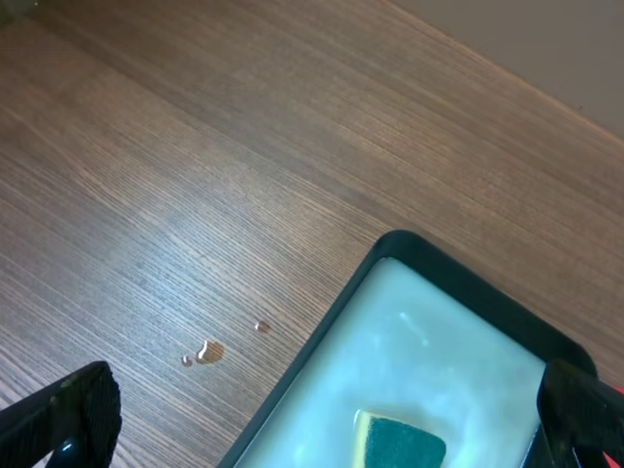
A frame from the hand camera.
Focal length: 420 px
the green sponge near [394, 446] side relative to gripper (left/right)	right
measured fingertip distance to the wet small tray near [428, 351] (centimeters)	24.9
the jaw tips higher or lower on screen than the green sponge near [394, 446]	higher
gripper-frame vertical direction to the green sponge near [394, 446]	down
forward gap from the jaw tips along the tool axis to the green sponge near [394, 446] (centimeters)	11.1
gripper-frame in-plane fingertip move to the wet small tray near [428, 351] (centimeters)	right by 7.6 / down by 15.2
